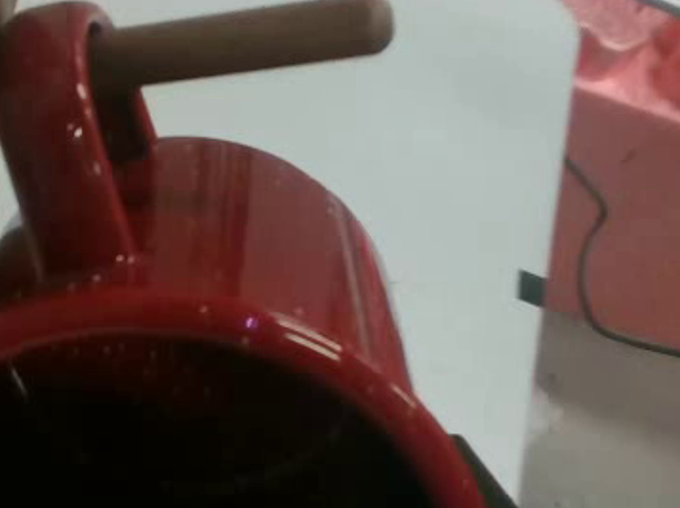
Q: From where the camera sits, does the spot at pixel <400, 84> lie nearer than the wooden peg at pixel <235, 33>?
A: nope
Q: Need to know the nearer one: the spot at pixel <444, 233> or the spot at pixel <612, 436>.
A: the spot at pixel <444, 233>
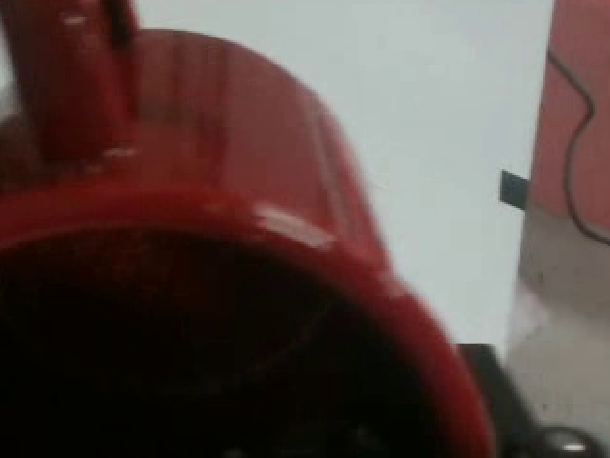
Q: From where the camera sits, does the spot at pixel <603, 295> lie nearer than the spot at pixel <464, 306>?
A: nope
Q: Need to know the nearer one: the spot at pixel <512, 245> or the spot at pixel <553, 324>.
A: the spot at pixel <512, 245>
